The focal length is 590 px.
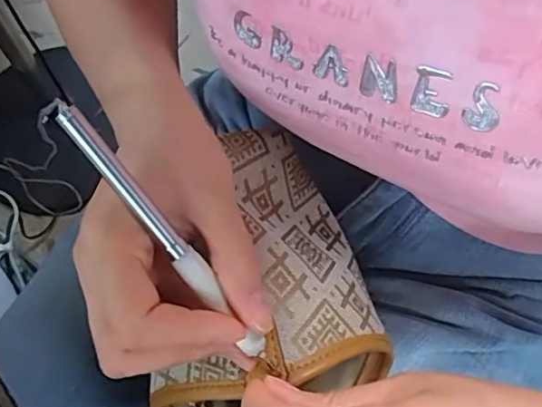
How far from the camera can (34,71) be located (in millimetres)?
1064

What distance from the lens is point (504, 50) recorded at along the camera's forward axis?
204 millimetres

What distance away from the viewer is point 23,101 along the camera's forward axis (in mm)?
1114

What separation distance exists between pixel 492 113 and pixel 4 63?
116.0 cm

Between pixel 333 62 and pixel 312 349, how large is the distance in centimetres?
12.8

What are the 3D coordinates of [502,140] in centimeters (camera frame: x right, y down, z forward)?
(9.0, -2.5, 22.7)

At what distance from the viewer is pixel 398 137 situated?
0.255 meters

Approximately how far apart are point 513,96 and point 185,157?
134mm

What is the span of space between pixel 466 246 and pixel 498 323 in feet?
0.173

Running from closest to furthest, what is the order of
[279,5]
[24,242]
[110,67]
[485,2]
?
[485,2]
[279,5]
[110,67]
[24,242]

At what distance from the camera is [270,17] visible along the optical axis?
0.812 ft

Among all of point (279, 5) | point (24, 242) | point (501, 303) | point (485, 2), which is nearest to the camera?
point (485, 2)

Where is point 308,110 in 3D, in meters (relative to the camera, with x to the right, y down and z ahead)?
(0.018, -0.044, 0.277)

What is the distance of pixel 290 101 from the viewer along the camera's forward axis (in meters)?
0.281

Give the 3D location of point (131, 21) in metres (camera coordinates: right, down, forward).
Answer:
(-0.080, -0.105, 0.336)

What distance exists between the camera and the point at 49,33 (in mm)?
1267

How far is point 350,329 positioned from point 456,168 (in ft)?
0.301

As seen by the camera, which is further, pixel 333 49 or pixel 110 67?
pixel 110 67

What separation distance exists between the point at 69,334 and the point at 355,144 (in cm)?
25.2

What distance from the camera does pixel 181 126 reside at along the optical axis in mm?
269

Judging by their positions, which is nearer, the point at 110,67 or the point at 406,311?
the point at 110,67

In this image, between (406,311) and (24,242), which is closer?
(406,311)

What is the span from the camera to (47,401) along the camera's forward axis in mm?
389
